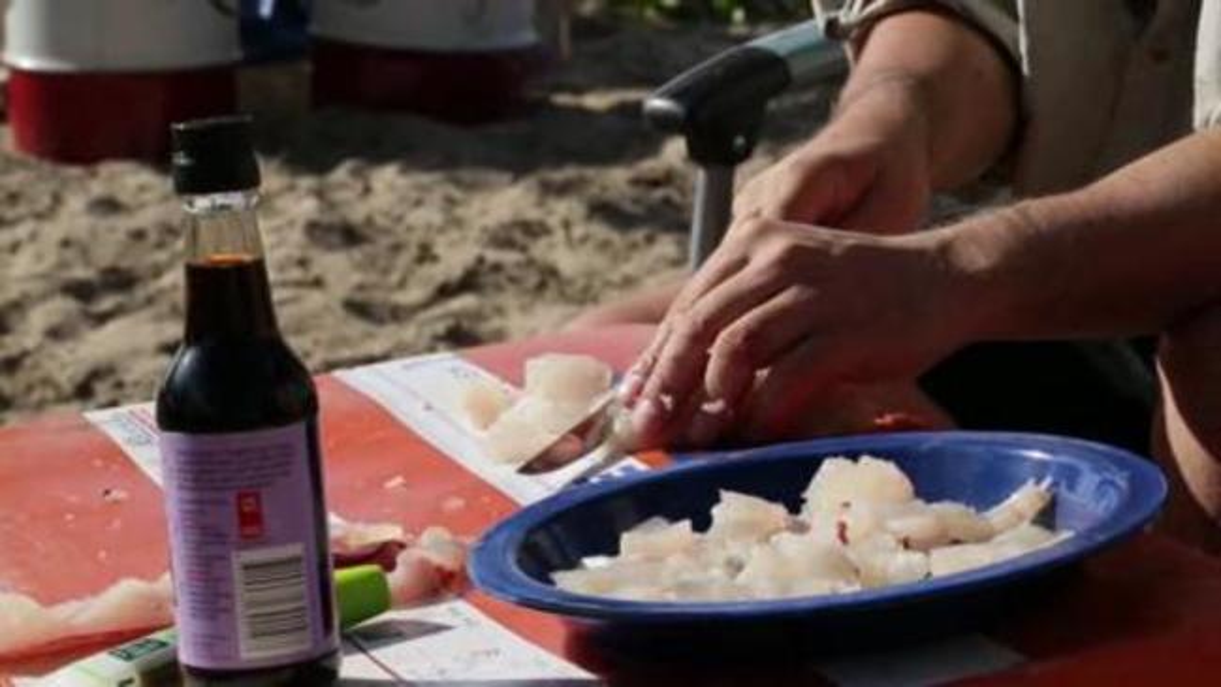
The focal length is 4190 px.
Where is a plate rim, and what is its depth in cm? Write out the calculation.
Position in the image: (584, 607)
Endpoints: (471, 573), (1165, 494)
Apparent size = √((1165 − 471)² + (573 − 494)²) = 698 px
Actual size ≈ 26.0 cm
Depth = focal length × actual size ÷ apparent size = 4190 × 26.0 ÷ 698 = 156.1 cm
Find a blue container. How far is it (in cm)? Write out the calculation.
Position in the image: (781, 473)
Endpoints: (476, 580), (1165, 495)
Apparent size = √((1165 − 476)² + (580 − 495)²) = 694 px
Actual size ≈ 26.7 cm
Depth = focal length × actual size ÷ apparent size = 4190 × 26.7 ÷ 694 = 161.2 cm
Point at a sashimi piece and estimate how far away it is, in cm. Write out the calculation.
Position in the image: (856, 484)
Endpoints: (806, 490), (909, 480)
Apparent size = √((909 − 806)² + (490 − 480)²) = 103 px
Actual size ≈ 4.1 cm
Depth = focal length × actual size ÷ apparent size = 4190 × 4.1 ÷ 103 = 166.8 cm
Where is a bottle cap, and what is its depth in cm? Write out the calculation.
Position in the image: (213, 157)
Endpoints: (172, 160), (253, 151)
Apparent size = √((253 − 172)² + (160 − 151)²) = 81 px
Actual size ≈ 2.9 cm
Depth = focal length × actual size ÷ apparent size = 4190 × 2.9 ÷ 81 = 150.0 cm
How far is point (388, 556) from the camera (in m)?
1.677
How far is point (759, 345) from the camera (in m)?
1.743
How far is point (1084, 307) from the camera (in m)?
1.806
